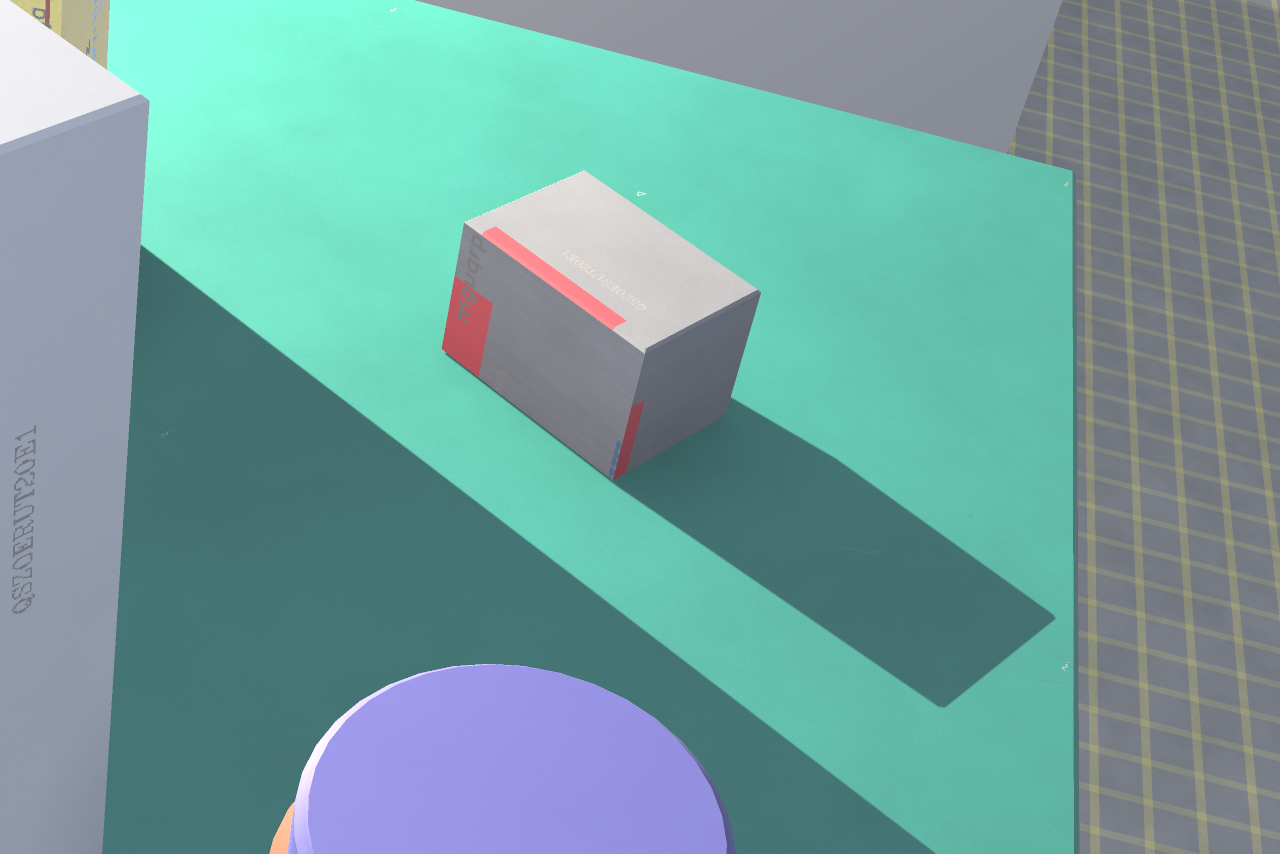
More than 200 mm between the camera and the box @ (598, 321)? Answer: yes
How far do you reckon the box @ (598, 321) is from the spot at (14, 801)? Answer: 243 mm
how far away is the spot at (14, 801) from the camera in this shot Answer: 327 mm
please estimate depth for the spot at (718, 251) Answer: 649 mm
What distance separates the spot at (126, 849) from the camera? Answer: 441 mm
